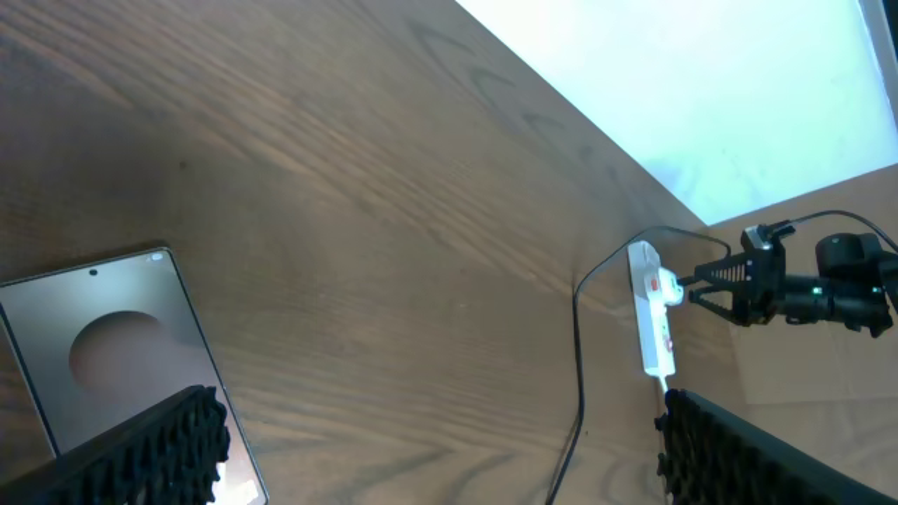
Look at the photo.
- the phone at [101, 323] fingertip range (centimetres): 23.2
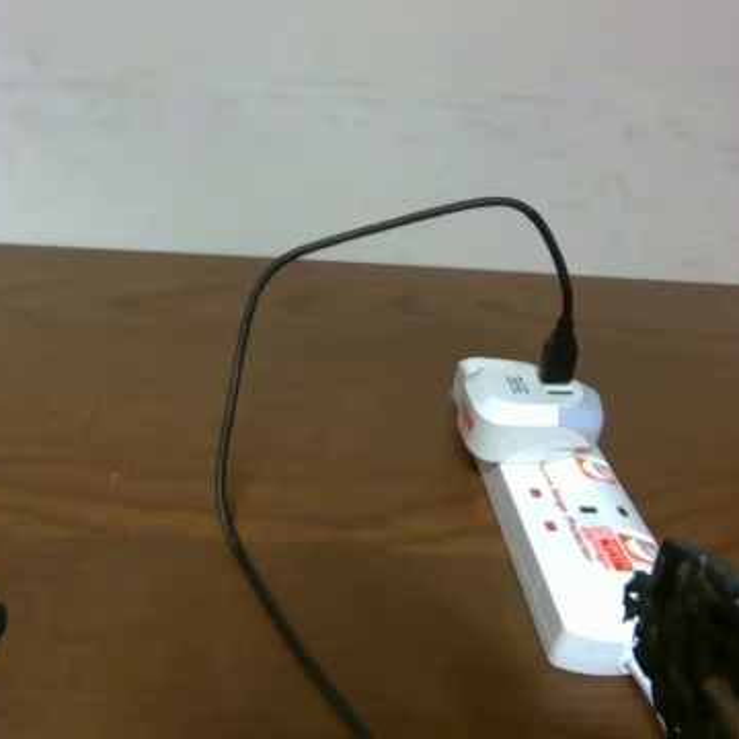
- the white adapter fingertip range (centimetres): 24.0
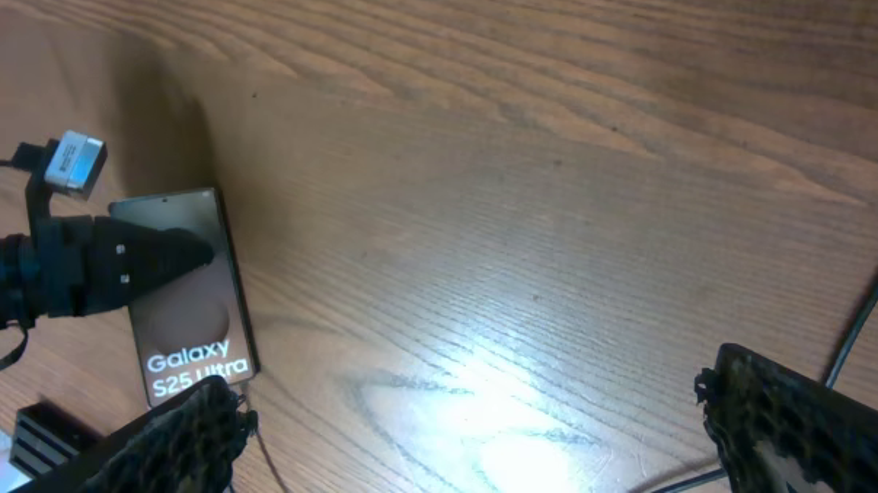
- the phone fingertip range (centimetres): 35.2
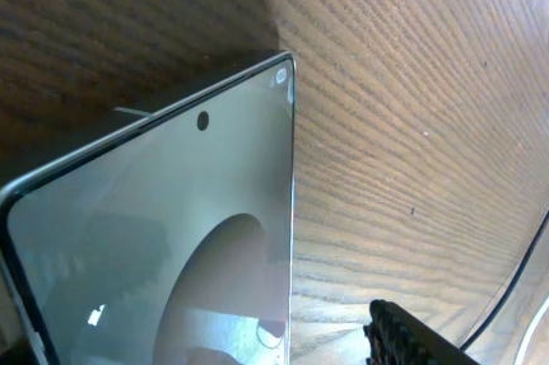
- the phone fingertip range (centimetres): 3.7
